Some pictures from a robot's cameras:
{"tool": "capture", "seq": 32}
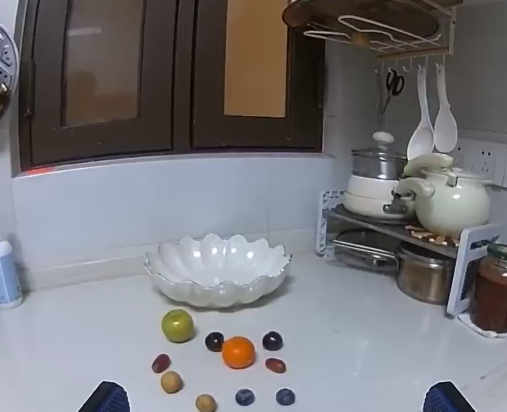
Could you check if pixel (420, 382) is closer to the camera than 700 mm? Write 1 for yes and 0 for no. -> 1
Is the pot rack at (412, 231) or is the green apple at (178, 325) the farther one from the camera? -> The pot rack
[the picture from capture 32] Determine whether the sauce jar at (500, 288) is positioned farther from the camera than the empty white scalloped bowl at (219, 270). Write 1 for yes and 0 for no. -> 0
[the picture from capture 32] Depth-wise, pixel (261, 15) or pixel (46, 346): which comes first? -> Pixel (46, 346)
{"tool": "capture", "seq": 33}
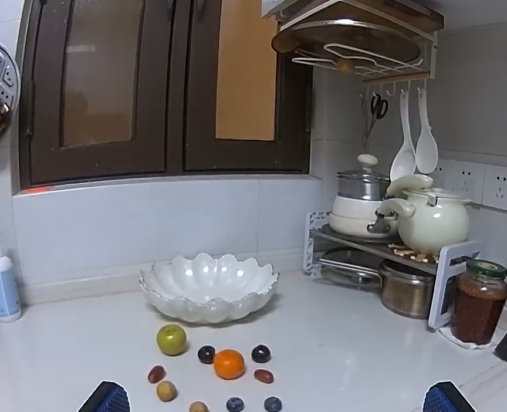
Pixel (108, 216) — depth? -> 772 mm
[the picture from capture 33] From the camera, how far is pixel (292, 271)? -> 956 mm
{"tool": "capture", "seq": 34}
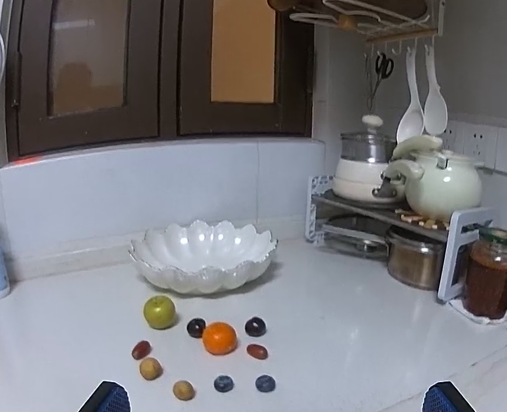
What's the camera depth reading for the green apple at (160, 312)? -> 491 mm
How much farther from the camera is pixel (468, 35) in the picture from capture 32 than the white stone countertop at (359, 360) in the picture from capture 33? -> 142 mm
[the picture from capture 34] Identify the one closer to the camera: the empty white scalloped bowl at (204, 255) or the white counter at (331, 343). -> The white counter
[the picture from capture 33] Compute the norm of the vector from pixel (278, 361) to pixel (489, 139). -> 628 mm
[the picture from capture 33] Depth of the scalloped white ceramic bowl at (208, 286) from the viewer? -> 808 mm
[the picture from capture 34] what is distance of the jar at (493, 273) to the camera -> 488 mm
